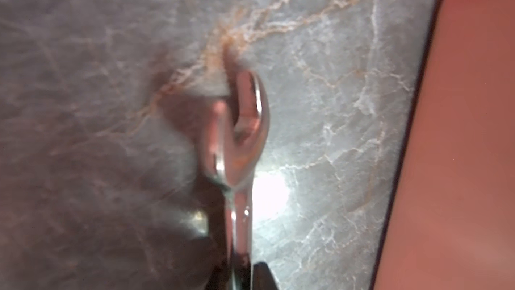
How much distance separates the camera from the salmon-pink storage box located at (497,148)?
79 mm

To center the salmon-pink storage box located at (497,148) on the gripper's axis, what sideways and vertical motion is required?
84 mm to the right; 49 mm up

